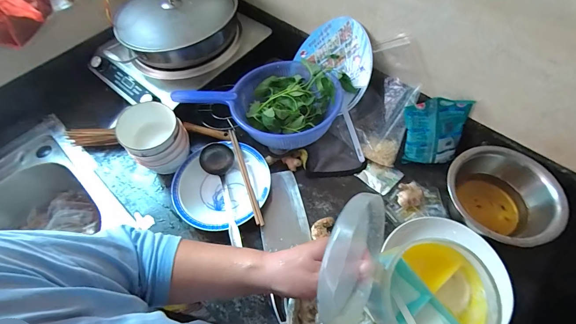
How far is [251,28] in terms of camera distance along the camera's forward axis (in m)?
0.810

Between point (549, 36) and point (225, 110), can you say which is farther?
point (225, 110)

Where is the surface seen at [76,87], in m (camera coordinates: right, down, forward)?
(-0.553, -0.196, 0.792)

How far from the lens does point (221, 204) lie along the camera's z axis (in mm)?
631

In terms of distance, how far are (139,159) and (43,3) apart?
0.456 m

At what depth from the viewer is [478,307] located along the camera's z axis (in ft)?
1.097

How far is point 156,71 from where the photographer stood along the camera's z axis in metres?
0.737

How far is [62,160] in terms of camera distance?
749 millimetres

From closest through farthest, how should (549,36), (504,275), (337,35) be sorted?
(549,36) < (504,275) < (337,35)

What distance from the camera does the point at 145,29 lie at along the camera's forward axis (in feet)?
2.318

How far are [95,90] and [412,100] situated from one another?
0.778m

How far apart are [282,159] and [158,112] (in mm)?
275

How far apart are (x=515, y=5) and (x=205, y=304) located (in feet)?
2.242

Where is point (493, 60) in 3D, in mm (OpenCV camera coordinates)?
(340, -168, 499)

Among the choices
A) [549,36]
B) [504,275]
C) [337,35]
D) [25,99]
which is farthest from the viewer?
[25,99]

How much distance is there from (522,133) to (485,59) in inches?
6.23

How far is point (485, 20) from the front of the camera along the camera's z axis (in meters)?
0.465

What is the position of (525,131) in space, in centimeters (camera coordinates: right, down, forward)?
(42.5, -5.5, 54.1)

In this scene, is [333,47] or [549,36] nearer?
[549,36]

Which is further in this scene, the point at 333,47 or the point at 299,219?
the point at 333,47

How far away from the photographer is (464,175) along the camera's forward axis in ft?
2.014

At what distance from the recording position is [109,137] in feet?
2.331

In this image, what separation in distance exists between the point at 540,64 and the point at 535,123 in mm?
111
